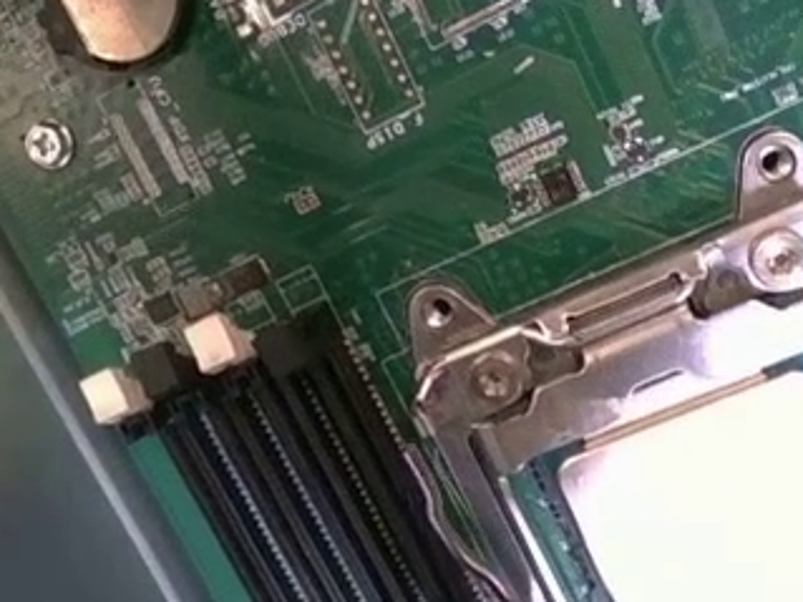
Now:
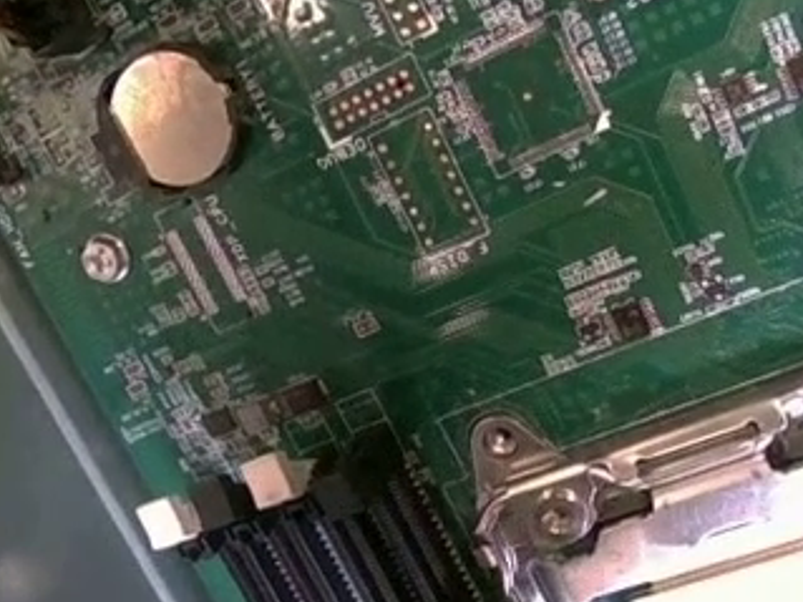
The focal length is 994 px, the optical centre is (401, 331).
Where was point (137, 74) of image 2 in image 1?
out of view
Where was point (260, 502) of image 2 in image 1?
[204, 365]
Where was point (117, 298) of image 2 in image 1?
[59, 184]
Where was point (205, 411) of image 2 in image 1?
[147, 298]
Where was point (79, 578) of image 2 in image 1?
[21, 455]
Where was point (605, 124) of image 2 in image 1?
out of view
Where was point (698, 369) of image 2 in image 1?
[623, 229]
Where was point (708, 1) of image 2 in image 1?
out of view
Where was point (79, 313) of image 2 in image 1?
[21, 201]
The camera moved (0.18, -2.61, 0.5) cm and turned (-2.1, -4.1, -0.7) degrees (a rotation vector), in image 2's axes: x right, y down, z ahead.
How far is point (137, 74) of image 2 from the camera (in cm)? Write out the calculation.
Same point in image 1: out of view, so can't triangulate
Depth by eye ≈ 14.5 cm
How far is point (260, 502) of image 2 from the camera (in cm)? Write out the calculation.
Same point in image 1: (204, 365)
Lens distortion: small
With the camera's turn undone = (204, 365) rotated by (2.1, 4.1, 0.7) degrees = (277, 326)
Parallax in y = 326 − 502 = -176 px
Pixels from centre = 326 − 331 = -5 px
Depth = (focal length × move down − pixels from centre × move ahead) / parallax = (994 × (-2.61) − (-5) × 0.5) / (-176) = (-2594.34 − (-2.5)) / (-176) = -2591.84 / (-176) = 14.7 cm
